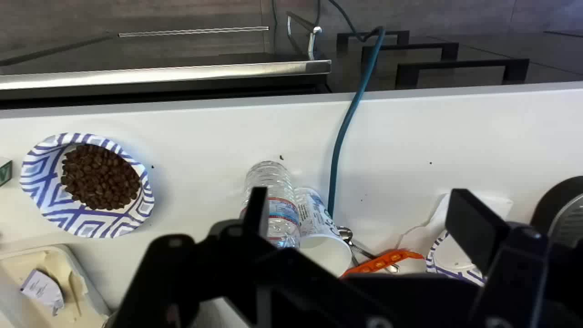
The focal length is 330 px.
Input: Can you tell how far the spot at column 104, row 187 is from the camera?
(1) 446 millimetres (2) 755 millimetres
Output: (1)
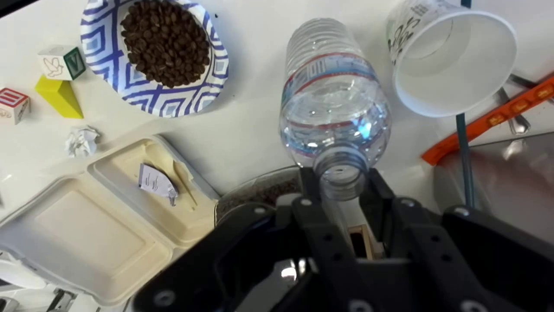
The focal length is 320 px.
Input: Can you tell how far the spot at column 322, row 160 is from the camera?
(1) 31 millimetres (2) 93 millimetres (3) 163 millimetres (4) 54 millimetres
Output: (3)
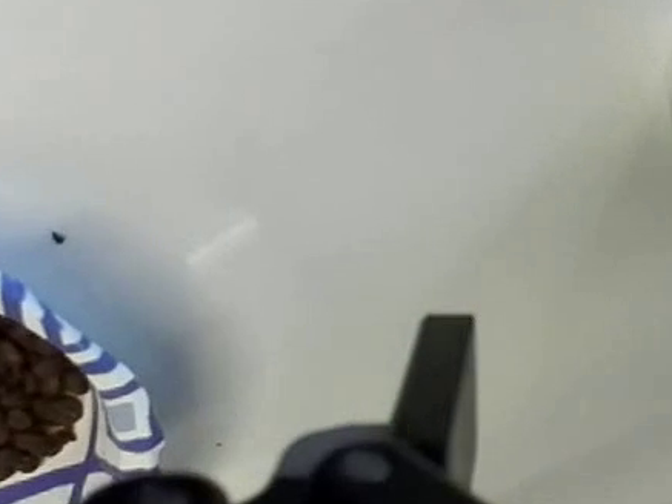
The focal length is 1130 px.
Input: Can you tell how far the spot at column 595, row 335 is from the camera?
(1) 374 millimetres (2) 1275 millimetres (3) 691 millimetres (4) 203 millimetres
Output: (1)
